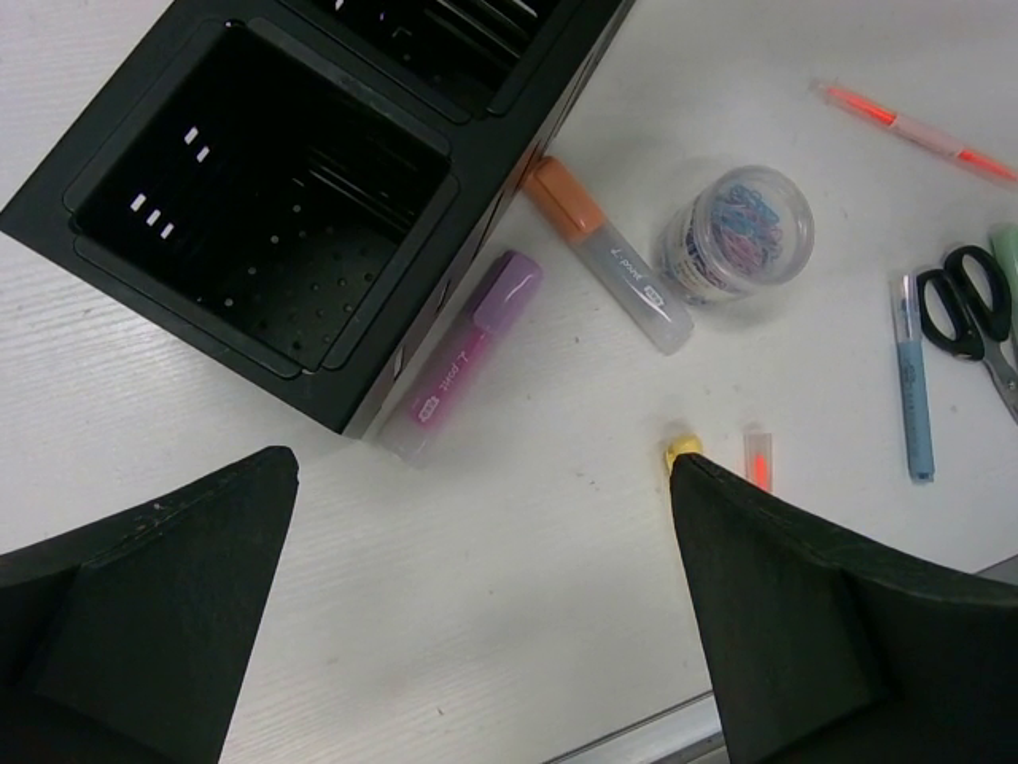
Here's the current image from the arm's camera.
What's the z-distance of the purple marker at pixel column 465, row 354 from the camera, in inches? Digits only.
11.7
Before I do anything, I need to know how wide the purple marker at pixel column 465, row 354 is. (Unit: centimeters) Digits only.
2.1
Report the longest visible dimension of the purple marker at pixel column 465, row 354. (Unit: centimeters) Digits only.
11.3
